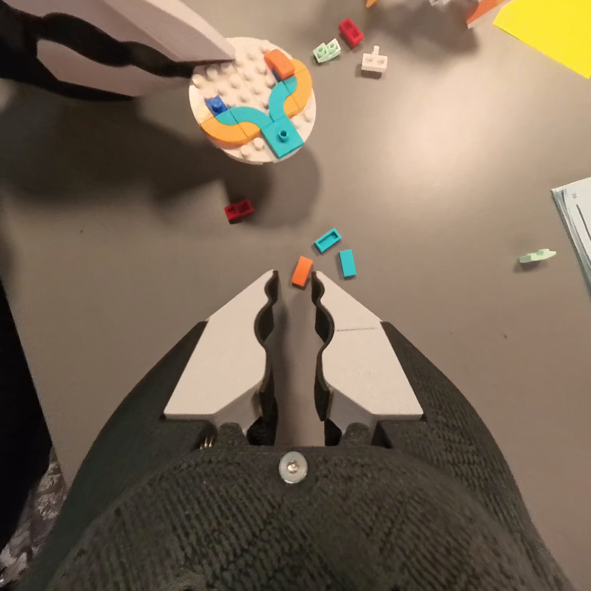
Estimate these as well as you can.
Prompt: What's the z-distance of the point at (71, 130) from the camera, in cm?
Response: 15.9 centimeters

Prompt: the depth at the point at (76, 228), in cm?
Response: 15.5 centimeters

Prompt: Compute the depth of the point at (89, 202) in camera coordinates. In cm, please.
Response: 15.6 centimeters

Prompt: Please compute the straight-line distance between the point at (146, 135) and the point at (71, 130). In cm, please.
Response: 4.7 centimeters

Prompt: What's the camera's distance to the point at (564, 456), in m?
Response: 0.153 meters

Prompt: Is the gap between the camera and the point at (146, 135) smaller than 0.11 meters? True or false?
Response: false

